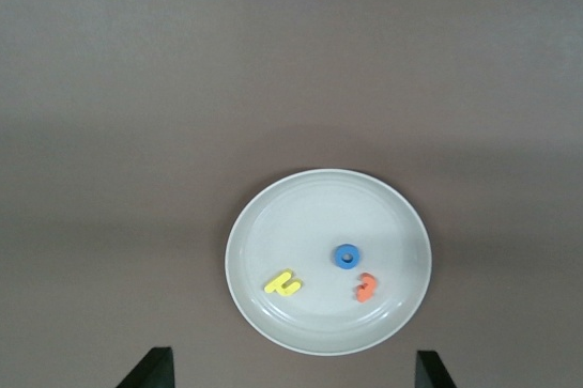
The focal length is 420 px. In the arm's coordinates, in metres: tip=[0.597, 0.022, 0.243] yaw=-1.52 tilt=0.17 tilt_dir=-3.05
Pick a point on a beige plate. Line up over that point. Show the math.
Beige plate: at (302, 208)
Going straight down, the gripper lands at: (309, 199)
Gap right in the image ≈ -0.007 m
Gap up in the image ≈ -0.010 m
Image right, in the arm's axes = (cos(yaw), sin(yaw)) = (cos(-1.52), sin(-1.52)) = (0.051, -0.999)
Image up, in the arm's axes = (-sin(yaw), cos(yaw)) = (0.999, 0.051)
Move = gap right * image right + gap up * image up = -0.007 * (0.051, -0.999) + (-0.010) * (0.999, 0.051) = (-0.010, 0.006) m
Target = tip + move = (0.597, 0.022) + (-0.010, 0.006) = (0.587, 0.028) m
Length of the move = sqrt((-0.010)^2 + 0.006^2) = 0.012 m
Lined up already (within 0.02 m)? 0.012 < 0.02, so yes
